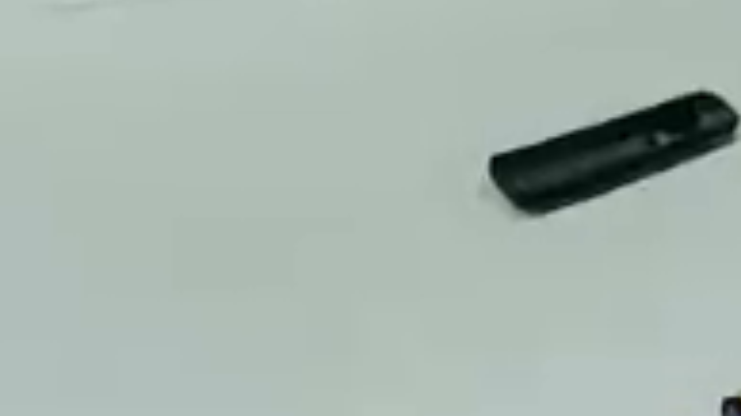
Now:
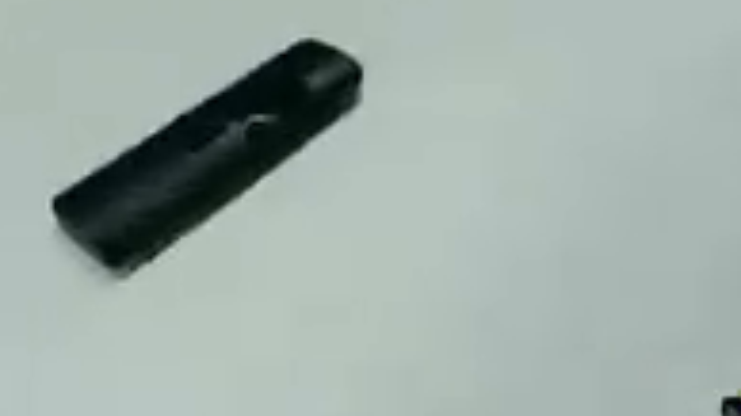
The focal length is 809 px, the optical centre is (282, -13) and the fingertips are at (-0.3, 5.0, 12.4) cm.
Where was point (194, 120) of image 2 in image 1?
[608, 127]
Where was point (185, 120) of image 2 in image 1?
[600, 126]
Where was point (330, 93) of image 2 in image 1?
[715, 130]
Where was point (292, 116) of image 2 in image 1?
[685, 138]
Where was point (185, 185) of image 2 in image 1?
[596, 167]
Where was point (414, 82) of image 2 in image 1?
out of view
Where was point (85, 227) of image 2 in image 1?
[513, 181]
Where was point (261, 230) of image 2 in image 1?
[647, 216]
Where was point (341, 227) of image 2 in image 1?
[704, 221]
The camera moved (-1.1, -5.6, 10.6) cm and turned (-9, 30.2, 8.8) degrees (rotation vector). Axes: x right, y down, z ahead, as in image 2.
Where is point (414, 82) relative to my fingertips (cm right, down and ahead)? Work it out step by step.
In image 1: out of view, so can't triangulate
Depth by eye ≈ 36.8 cm
Right of the camera = (x - centre x) * depth / focal length = (414 - 282) * 36.8 / 809 = 6.0 cm
Down from the camera = (y - centre y) * depth / focal length = (82 - (-13)) * 36.8 / 809 = 4.3 cm
From the fingertips = (right, down, depth) - fingertips = (6.0, 4.3, 36.8) - (-0.3, 5.0, 12.4) = (6.3, -0.7, 24.4) cm
Between the fingers? no
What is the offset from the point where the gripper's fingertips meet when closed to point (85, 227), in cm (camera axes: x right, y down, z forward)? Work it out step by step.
In image 1: (513, 181)
Lens distortion: significant, but it mostly cancels in the depth
Corrected for the turn = (513, 181) rotated by (9, -30.2, -8.8) degrees = (93, 43)
Disparity in y = 43 - 227 = -184 px
Pixels from centre = 43 - (-13) = 56 px
Depth = (focal length * move down - pixels from centre * move ahead) / disparity = (809 * (-5.6) - 56 * 10.6) / (-184) = (-4530.4 - 593.6) / (-184) = -5124 / (-184) = 27.8 cm
Right of the camera ≈ -7.1 cm
Down from the camera ≈ 8.7 cm
From the fingertips = (right, down, depth) - fingertips = (-7.1, 8.7, 27.8) - (-0.3, 5.0, 12.4) = (-6.8, 3.7, 15.4) cm
Between the fingers? no
